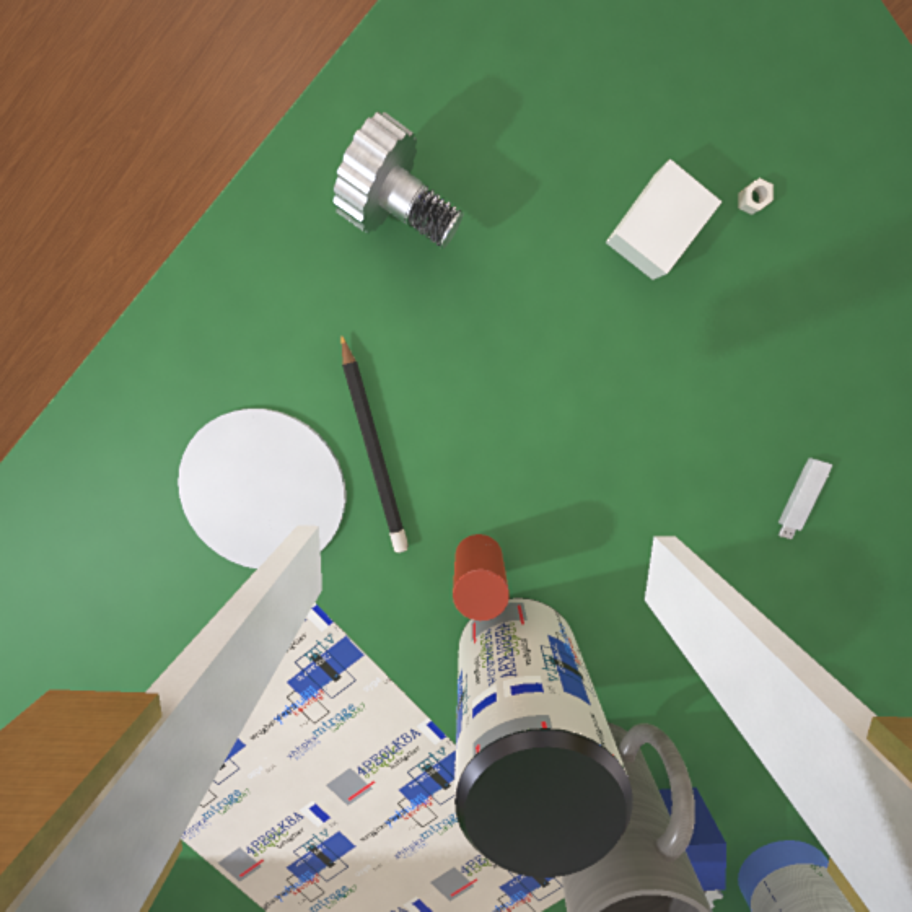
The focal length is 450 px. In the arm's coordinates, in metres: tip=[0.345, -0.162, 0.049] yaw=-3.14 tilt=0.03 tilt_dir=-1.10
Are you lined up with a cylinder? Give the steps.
Cylinder: pixel (479, 578)
Where the gripper would land: (476, 471)
Offset right in the image ≈ 0.002 m
Offset up in the image ≈ -0.044 m
Image right, in the arm's axes = (cos(yaw), sin(yaw)) = (cos(-3.14), sin(-3.14)) = (-1.000, -0.002)
Image up, in the arm's axes = (-sin(yaw), cos(yaw)) = (0.002, -1.000)
Move = offset right · image right + offset up · image up = 0.002 · (-1.000, -0.002) + (-0.044) · (0.002, -1.000) = (-0.002, 0.044) m
New position = tip + move = (0.345, -0.162) + (-0.002, 0.044) = (0.343, -0.118) m
Length of the move = √((-0.002)² + 0.044²) = 0.044 m
Lined up (within 0.02 m)? 0.044 ≥ 0.02, so no
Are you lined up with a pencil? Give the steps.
Pencil: pixel (373, 448)
Where the gripper would land: (476, 471)
Offset right in the image ≈ -0.060 m
Offset up in the image ≈ 0.013 m
Image right, in the arm's axes = (cos(yaw), sin(yaw)) = (cos(-3.14), sin(-3.14)) = (-1.000, -0.002)
Image up, in the arm's axes = (-sin(yaw), cos(yaw)) = (0.002, -1.000)
Move = offset right · image right + offset up · image up = -0.060 · (-1.000, -0.002) + 0.013 · (0.002, -1.000) = (0.060, -0.013) m
New position = tip + move = (0.345, -0.162) + (0.060, -0.013) = (0.405, -0.175) m
Length of the move = √(0.060² + (-0.013)²) = 0.061 m
Lined up (within 0.02 m)? 0.061 ≥ 0.02, so no
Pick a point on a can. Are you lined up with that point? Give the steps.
Can: pixel (534, 748)
Where the gripper would land: (476, 471)
Offset right in the image ≈ 0.024 m
Offset up in the image ≈ -0.083 m
Image right, in the arm's axes = (cos(yaw), sin(yaw)) = (cos(-3.14), sin(-3.14)) = (-1.000, -0.002)
Image up, in the arm's axes = (-sin(yaw), cos(yaw)) = (0.002, -1.000)
Move = offset right · image right + offset up · image up = 0.024 · (-1.000, -0.002) + (-0.083) · (0.002, -1.000) = (-0.024, 0.083) m
New position = tip + move = (0.345, -0.162) + (-0.024, 0.083) = (0.321, -0.079) m
Length of the move = √((-0.024)² + 0.083²) = 0.086 m
Lined up (within 0.02 m)? 0.086 ≥ 0.02, so no
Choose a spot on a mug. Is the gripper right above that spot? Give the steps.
Mug: pixel (644, 841)
Where the gripper would land: (476, 471)
Offset right in the image ≈ 0.090 m
Offset up in the image ≈ -0.168 m
Image right, in the arm's axes = (cos(yaw), sin(yaw)) = (cos(-3.14), sin(-3.14)) = (-1.000, -0.002)
Image up, in the arm's axes = (-sin(yaw), cos(yaw)) = (0.002, -1.000)
Move = offset right · image right + offset up · image up = 0.090 · (-1.000, -0.002) + (-0.168) · (0.002, -1.000) = (-0.090, 0.168) m
New position = tip + move = (0.345, -0.162) + (-0.090, 0.168) = (0.255, 0.006) m
Length of the move = √((-0.090)² + 0.168²) = 0.191 m
Lined up (within 0.02 m)? 0.191 ≥ 0.02, so no
